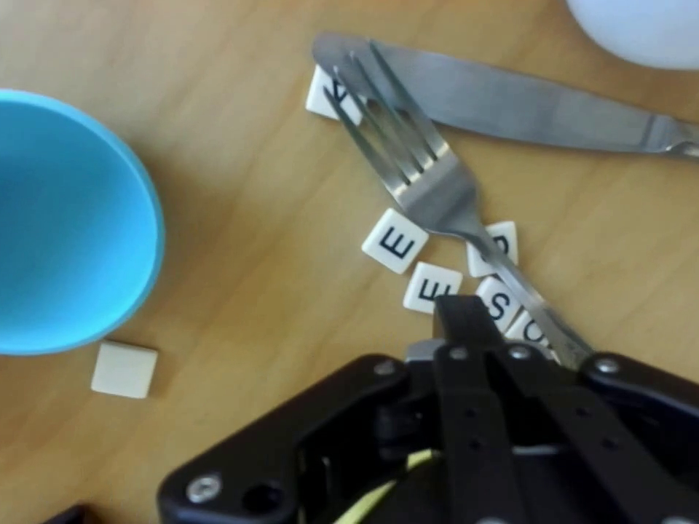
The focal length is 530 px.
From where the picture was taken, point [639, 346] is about 22.8 centimeters away.
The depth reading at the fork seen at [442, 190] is 18.8 centimeters.
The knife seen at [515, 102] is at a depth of 18.3 centimeters.
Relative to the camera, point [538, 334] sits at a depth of 21.1 centimeters.
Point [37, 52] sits 16.1 centimeters from the camera.
